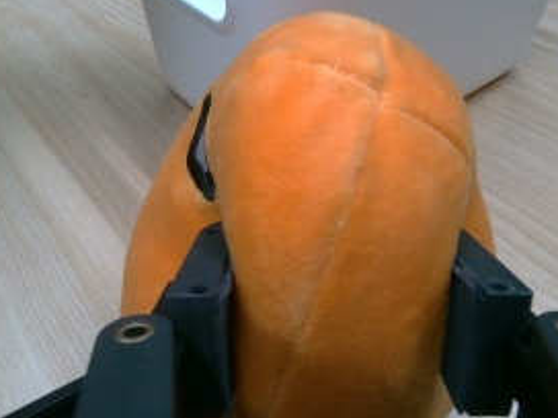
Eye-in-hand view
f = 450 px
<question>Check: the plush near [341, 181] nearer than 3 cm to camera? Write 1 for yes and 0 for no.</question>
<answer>0</answer>
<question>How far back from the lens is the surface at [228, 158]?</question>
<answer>Approximately 8 cm.</answer>
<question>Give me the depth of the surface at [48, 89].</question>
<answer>I'd estimate 34 cm.</answer>
